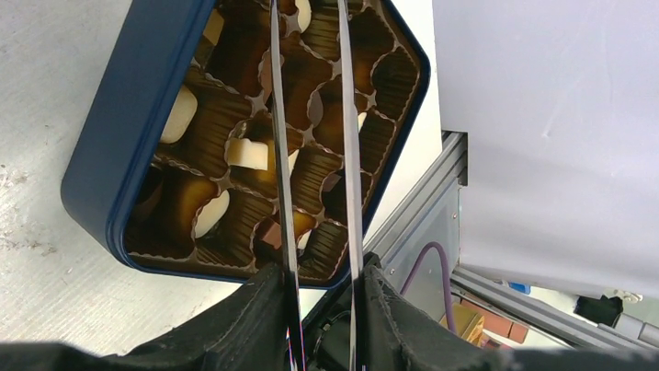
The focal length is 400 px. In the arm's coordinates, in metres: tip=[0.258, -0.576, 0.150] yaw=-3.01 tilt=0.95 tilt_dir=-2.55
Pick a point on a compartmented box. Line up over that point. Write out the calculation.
Compartmented box: pixel (168, 183)
Where the gripper would land: (175, 197)
Error right in the picture ~ 0.000 m
Error up in the picture ~ 0.006 m
Picture right, in the arm's axes = (cos(yaw), sin(yaw)) = (cos(-3.01), sin(-3.01)) = (-0.991, -0.131)
Picture up, in the arm's axes = (-sin(yaw), cos(yaw)) = (0.131, -0.991)
Move = error right * picture right + error up * picture up = 0.000 * (-0.991, -0.131) + 0.006 * (0.131, -0.991) = (0.001, -0.006) m
Target = tip + move = (0.258, -0.576) + (0.001, -0.006) = (0.259, -0.582) m
Length of the move = sqrt(0.001**2 + (-0.006)**2) = 0.006 m
Lined up to begin with (within 0.02 m)? 0.006 < 0.02, so yes
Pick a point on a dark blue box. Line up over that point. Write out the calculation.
Dark blue box: pixel (150, 62)
Where the gripper would land: (175, 197)
Error right in the picture ~ -0.005 m
Error up in the picture ~ 0.067 m
Picture right, in the arm's axes = (cos(yaw), sin(yaw)) = (cos(-3.01), sin(-3.01)) = (-0.991, -0.131)
Picture up, in the arm's axes = (-sin(yaw), cos(yaw)) = (0.131, -0.991)
Move = error right * picture right + error up * picture up = -0.005 * (-0.991, -0.131) + 0.067 * (0.131, -0.991) = (0.014, -0.066) m
Target = tip + move = (0.258, -0.576) + (0.014, -0.066) = (0.272, -0.642) m
Length of the move = sqrt(0.014**2 + (-0.066)**2) = 0.067 m
Lined up to begin with (within 0.02 m)? 0.067 >= 0.02, so no
